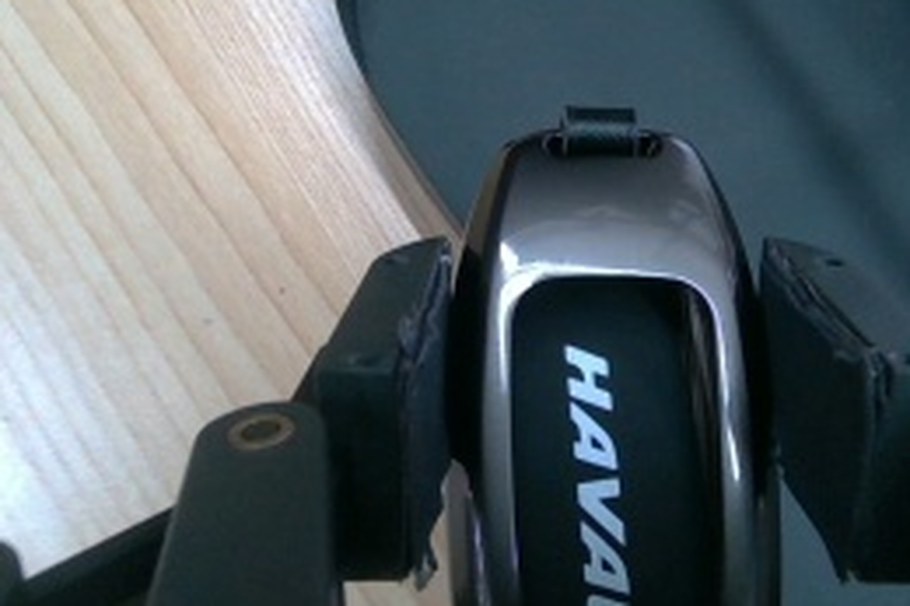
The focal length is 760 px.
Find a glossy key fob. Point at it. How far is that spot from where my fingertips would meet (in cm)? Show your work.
Where the fingertips would meet: pixel (601, 299), depth ≈ 11.2 cm
Glossy key fob: pixel (610, 488), depth ≈ 8.4 cm
Ahead = object depth − fingertip depth = 8.4 − 11.2 = -2.8 cm
Right of the fingertips ≈ -0.1 cm
Down from the fingertips ≈ 1.9 cm
Straight-line distance = √(ahead² + right² + down²) = √((-2.8)² + (-0.1)² + 1.9²) = 3.4 cm
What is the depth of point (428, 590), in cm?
17.1
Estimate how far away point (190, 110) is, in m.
0.187
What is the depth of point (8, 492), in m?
0.169
